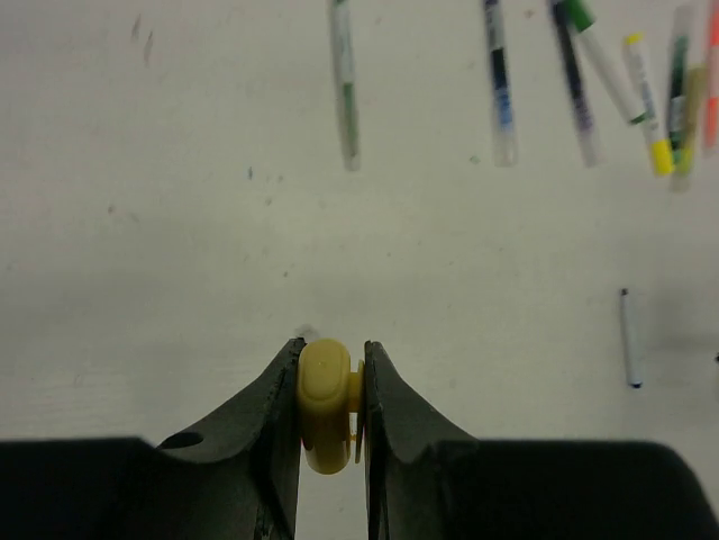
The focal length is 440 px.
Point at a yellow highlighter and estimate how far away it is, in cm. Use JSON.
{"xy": [637, 56], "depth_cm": 36.9}
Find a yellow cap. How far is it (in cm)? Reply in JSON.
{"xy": [663, 158], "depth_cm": 38.3}
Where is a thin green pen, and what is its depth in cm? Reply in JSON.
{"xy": [345, 61], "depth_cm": 27.8}
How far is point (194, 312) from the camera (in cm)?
25.2
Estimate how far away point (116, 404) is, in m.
0.239
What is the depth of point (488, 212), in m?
0.323
